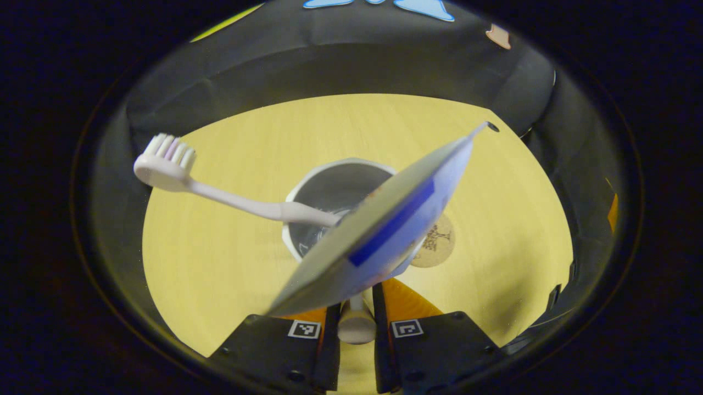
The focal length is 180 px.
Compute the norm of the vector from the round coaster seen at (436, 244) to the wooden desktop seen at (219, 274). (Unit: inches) Roughly 12.4 inches.
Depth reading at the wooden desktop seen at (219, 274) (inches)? Roughly 7.1 inches.
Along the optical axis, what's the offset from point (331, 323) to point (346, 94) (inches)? Roughly 12.8 inches.
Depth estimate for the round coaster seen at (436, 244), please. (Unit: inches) Roughly 8.6 inches.
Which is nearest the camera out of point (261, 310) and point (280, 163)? Point (261, 310).
